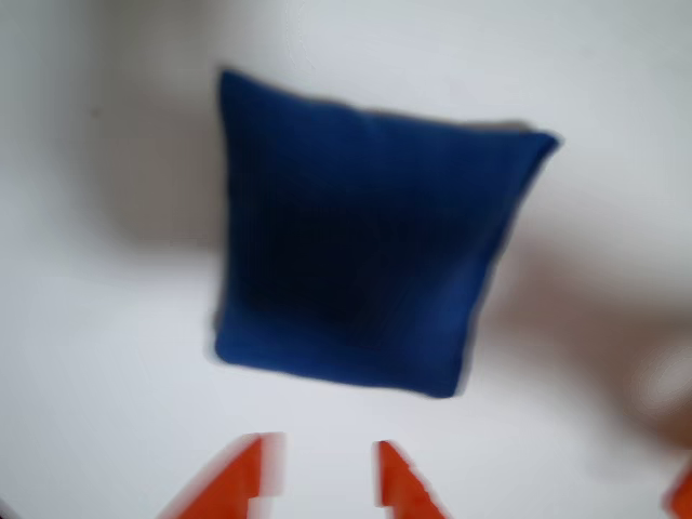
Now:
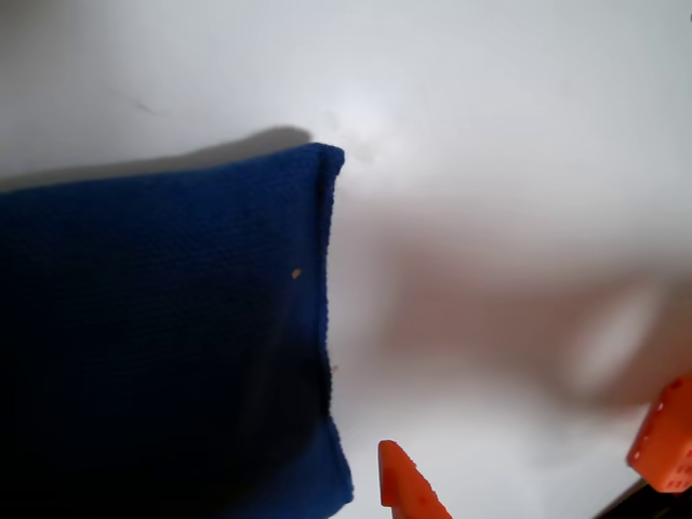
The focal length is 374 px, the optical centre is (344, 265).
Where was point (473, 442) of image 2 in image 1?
[538, 423]
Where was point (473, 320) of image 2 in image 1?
[569, 315]
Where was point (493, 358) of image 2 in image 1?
[576, 353]
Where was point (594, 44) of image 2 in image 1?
out of view
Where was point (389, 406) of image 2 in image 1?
[486, 361]
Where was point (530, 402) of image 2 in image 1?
[595, 405]
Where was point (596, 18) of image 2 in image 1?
out of view
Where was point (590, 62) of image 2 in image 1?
out of view
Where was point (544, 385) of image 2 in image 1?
[610, 394]
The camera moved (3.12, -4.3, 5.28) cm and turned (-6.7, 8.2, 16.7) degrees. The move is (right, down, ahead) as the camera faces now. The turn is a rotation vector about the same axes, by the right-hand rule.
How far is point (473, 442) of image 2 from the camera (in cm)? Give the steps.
In image 1: (538, 423)
Lens distortion: small
Without the rotation = (538, 423) rotated by (6.7, -8.2, -16.7) degrees = (497, 318)
Shift in y = 318 - 442 = -124 px
Pixels from centre = 318 - 265 = 53 px
Depth = (focal length * move down - pixels from centre * move ahead) / shift = (374 * (-4.3) - 53 * 5.28) / (-124) = (-1608.2 - 279.84) / (-124) = -1888.04 / (-124) = 15.2 cm
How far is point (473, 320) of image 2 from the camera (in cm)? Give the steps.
In image 1: (569, 315)
Lens distortion: small
Without the rotation = (569, 315) rotated by (6.7, -8.2, -16.7) degrees = (501, 215)
Shift in y = 215 - 320 = -105 px
Pixels from centre = 215 - 265 = -50 px
Depth = (focal length * move down - pixels from centre * move ahead) / shift = (374 * (-4.3) - (-50) * 5.28) / (-105) = (-1608.2 - (-264)) / (-105) = -1344.2 / (-105) = 12.8 cm
